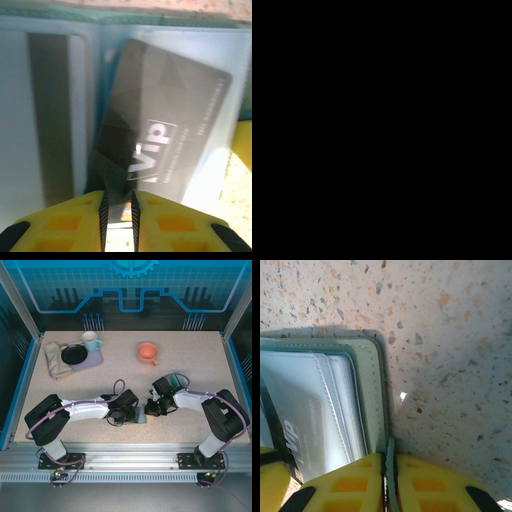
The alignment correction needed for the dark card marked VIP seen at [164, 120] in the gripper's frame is 0.019m to the right and 0.034m up.
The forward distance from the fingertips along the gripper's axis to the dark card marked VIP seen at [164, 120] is 0.013m.
